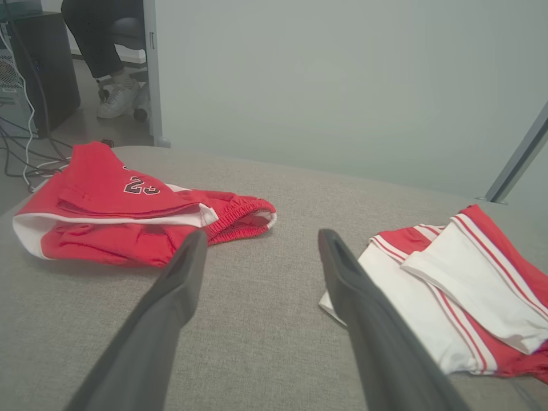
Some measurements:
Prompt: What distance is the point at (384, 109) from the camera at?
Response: 73.5 cm

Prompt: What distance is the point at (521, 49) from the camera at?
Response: 63.5 cm

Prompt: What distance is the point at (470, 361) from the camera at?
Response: 22.0 cm

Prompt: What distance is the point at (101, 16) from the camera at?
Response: 138.3 cm

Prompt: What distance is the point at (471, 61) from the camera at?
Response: 65.9 cm

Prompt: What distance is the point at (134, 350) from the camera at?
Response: 6.0 cm

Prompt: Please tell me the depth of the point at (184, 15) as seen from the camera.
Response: 65.9 cm

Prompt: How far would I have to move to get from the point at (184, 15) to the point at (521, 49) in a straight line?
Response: 77.7 cm

